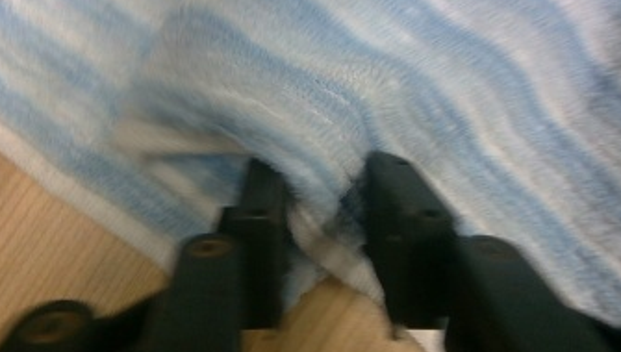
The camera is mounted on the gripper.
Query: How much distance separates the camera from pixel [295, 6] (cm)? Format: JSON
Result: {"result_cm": 10.3}
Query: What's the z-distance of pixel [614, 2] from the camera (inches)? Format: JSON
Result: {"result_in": 4.9}
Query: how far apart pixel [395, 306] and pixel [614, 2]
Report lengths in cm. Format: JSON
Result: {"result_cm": 11.5}
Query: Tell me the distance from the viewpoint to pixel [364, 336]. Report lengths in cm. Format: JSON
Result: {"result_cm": 12.4}
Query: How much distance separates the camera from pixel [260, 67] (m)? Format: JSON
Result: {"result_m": 0.101}
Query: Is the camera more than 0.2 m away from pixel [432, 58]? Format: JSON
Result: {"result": false}
